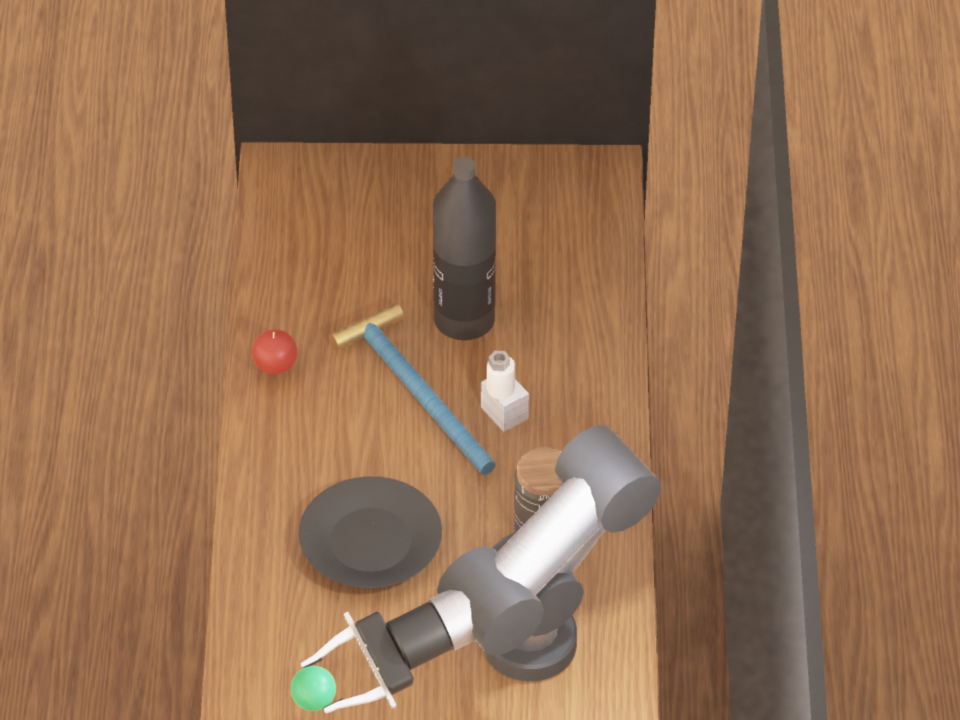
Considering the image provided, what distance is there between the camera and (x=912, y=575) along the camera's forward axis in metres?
6.000

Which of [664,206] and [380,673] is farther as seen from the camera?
[664,206]

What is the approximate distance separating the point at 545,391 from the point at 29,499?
131.9cm

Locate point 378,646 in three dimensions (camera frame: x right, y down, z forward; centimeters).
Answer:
(-12.8, 36.1, 457.0)

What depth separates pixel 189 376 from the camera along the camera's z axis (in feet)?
20.626

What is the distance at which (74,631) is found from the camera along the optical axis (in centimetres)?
591.8

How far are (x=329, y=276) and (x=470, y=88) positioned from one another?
359 millimetres

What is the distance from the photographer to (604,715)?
473.9cm

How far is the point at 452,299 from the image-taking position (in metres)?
5.117

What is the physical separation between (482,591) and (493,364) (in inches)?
19.92

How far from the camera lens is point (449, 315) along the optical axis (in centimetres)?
514.5

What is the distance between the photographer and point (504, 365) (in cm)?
498.7

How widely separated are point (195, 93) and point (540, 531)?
234.4cm

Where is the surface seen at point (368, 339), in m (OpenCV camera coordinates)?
(-0.158, -0.029, 5.155)

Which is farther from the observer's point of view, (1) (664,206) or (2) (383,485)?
(1) (664,206)

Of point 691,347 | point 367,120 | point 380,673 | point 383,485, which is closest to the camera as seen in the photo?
point 380,673

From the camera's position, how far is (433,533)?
16.139 feet
